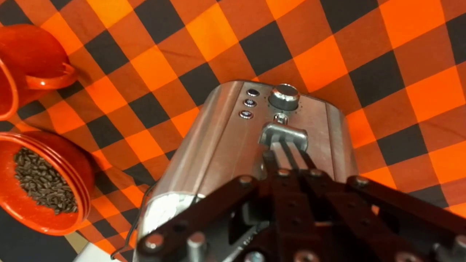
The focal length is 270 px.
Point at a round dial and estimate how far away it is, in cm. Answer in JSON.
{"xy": [284, 97], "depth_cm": 22.8}
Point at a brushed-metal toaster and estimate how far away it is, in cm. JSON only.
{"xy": [222, 146], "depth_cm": 19.1}
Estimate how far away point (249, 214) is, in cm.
12.1
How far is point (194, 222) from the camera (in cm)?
9.4
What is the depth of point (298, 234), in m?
0.082
